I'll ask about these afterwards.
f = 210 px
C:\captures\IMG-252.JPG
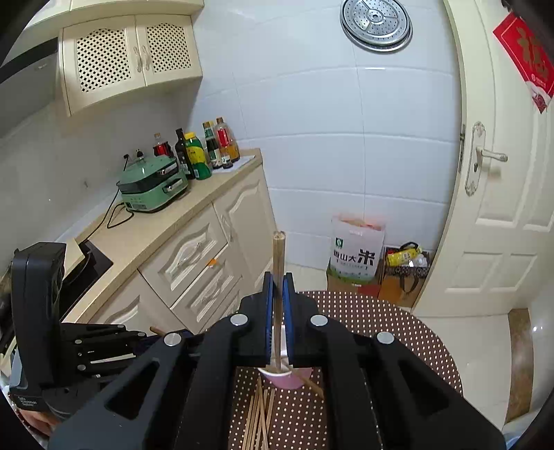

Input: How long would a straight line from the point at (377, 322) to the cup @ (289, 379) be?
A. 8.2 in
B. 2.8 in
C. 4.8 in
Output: A. 8.2 in
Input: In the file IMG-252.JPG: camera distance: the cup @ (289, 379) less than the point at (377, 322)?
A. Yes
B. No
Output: A. Yes
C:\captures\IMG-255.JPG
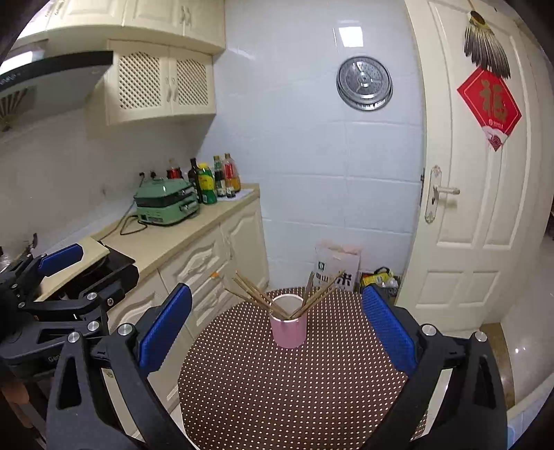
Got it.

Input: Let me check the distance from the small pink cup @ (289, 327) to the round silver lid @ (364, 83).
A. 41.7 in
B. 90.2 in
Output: A. 41.7 in
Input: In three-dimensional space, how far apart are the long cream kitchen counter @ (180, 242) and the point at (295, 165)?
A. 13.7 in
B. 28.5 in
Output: B. 28.5 in
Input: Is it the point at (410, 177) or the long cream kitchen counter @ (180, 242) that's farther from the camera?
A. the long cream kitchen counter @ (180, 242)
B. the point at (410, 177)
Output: B. the point at (410, 177)
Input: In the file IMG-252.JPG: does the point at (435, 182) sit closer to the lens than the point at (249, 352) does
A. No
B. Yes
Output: A. No
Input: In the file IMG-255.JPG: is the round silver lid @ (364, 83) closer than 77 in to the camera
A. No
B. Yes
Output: B. Yes
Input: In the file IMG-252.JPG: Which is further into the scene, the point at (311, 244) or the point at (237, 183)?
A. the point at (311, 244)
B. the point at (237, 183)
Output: A. the point at (311, 244)
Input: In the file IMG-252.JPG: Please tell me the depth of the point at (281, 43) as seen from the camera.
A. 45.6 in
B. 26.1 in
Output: B. 26.1 in
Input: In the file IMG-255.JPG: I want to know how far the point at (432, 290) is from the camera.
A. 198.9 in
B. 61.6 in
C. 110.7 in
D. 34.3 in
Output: D. 34.3 in
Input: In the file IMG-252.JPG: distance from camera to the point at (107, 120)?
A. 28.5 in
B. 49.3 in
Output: A. 28.5 in
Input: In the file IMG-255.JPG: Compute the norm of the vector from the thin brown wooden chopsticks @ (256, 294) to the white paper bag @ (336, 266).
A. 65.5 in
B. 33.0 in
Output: B. 33.0 in
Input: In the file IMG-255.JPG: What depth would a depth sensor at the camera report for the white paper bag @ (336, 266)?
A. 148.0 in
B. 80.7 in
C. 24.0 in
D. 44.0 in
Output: D. 44.0 in
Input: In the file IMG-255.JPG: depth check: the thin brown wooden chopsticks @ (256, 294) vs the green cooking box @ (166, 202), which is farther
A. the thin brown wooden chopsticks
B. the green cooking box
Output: B. the green cooking box
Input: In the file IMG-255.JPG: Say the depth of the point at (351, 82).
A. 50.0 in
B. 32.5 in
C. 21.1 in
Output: B. 32.5 in
